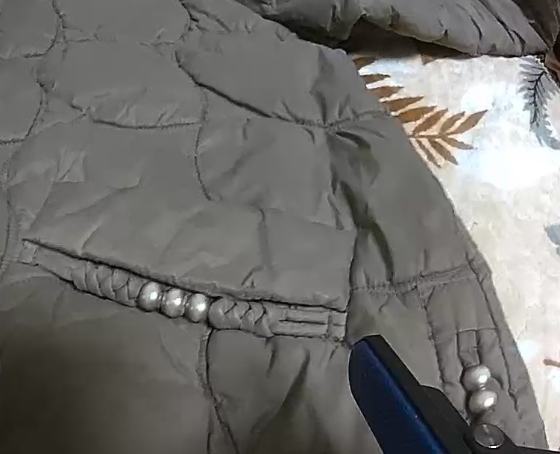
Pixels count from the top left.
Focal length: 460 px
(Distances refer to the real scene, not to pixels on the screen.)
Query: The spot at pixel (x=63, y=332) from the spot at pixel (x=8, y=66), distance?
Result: 0.20 metres
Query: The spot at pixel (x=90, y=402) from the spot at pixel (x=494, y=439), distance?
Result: 0.12 metres
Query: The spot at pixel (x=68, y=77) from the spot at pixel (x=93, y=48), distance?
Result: 0.04 metres
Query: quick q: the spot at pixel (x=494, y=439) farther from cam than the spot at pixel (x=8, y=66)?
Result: no
